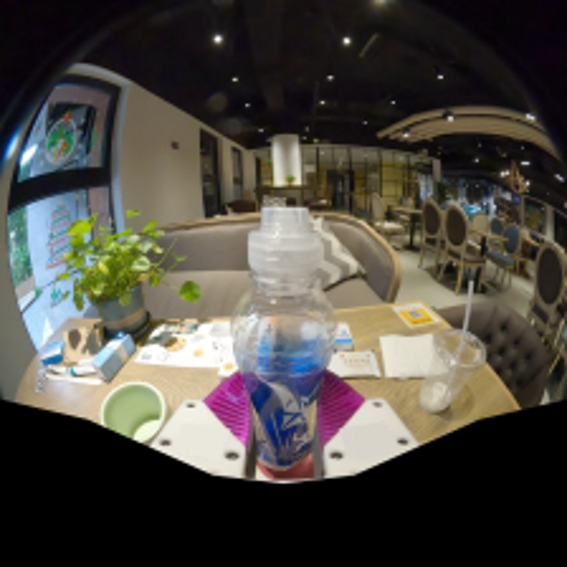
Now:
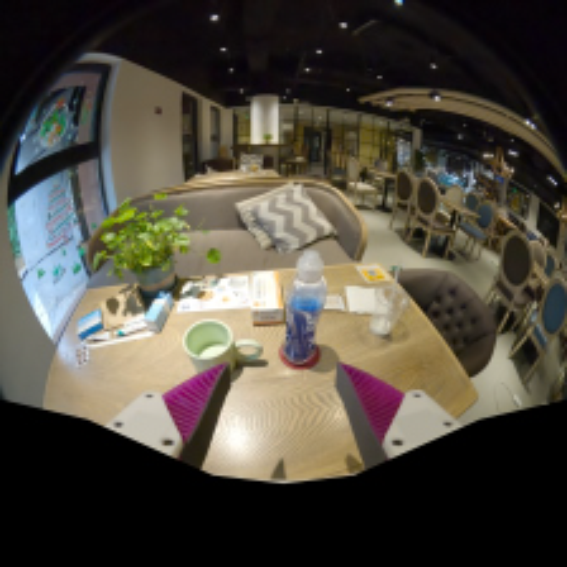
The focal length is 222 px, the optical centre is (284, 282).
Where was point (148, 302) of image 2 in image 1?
[105, 342]
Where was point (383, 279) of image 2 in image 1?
[430, 322]
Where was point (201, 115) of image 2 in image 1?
[222, 155]
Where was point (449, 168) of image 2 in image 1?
[469, 198]
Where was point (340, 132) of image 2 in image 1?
[363, 174]
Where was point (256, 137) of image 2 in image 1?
[279, 180]
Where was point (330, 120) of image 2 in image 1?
[352, 161]
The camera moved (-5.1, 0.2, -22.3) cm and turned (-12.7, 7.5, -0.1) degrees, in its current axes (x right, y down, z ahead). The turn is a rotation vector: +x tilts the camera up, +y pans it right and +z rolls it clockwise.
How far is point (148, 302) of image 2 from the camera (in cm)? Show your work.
In image 1: (105, 342)
Lens distortion: too large to triangulate
Depth by eye ≈ 56.6 cm
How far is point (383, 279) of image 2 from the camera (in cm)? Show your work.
In image 1: (430, 322)
Lens distortion: too large to triangulate
Depth by eye ≈ 70.8 cm
